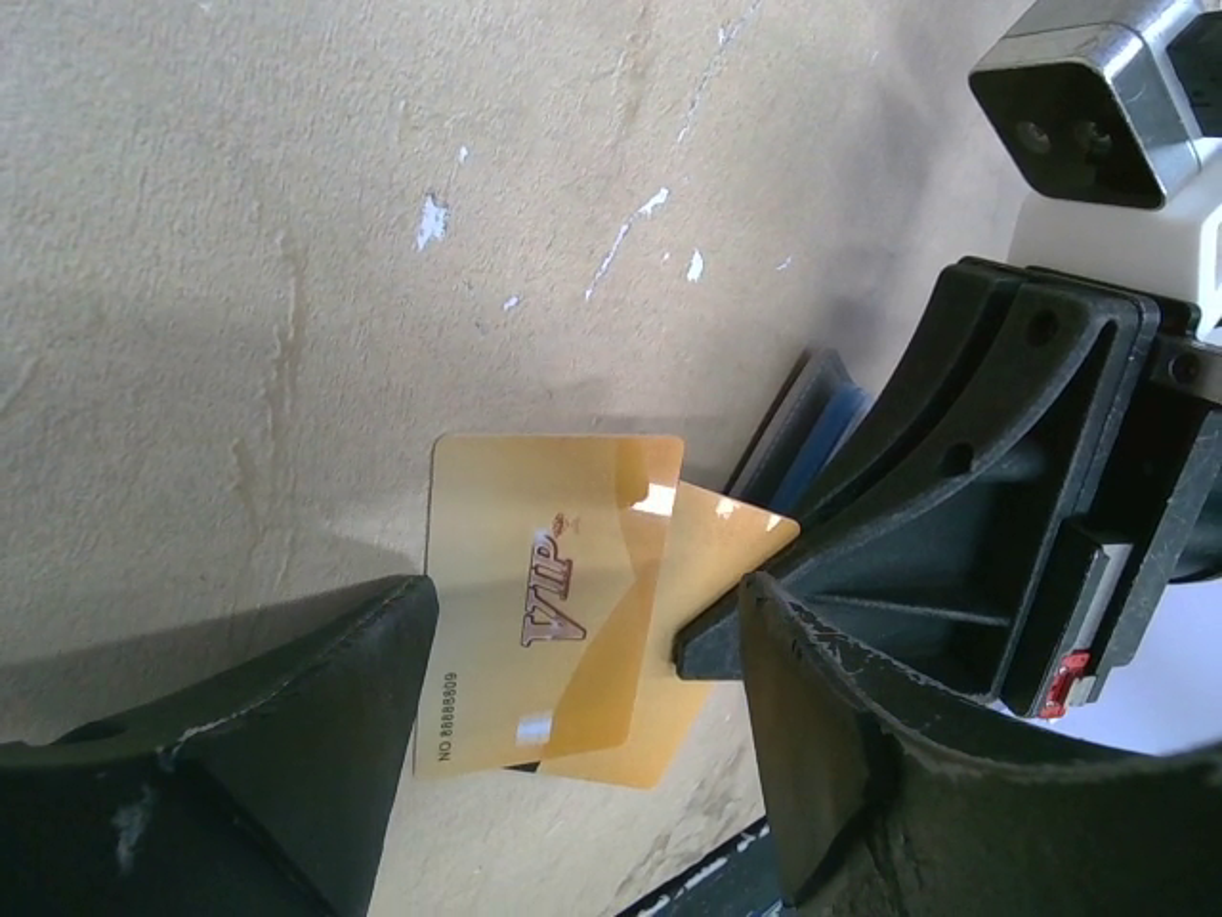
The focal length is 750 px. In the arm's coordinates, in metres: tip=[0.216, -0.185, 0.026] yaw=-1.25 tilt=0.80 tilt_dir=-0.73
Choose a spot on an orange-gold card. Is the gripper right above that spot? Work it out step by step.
Orange-gold card: pixel (548, 526)
Going straight down, the gripper lands at: (522, 550)
Error right in the image ≈ 0.007 m
Error up in the image ≈ 0.004 m
Image right, in the arm's axes = (cos(yaw), sin(yaw)) = (cos(-1.25), sin(-1.25)) = (0.315, -0.949)
Image up, in the arm's axes = (-sin(yaw), cos(yaw)) = (0.949, 0.315)
Move = error right · image right + error up · image up = 0.007 · (0.315, -0.949) + 0.004 · (0.949, 0.315) = (0.006, -0.005) m
Target = tip + move = (0.216, -0.185) + (0.006, -0.005) = (0.222, -0.190) m
Distance to move = √(0.006² + (-0.005)²) = 0.008 m
Lined up (within 0.02 m)? 0.008 < 0.02, so yes
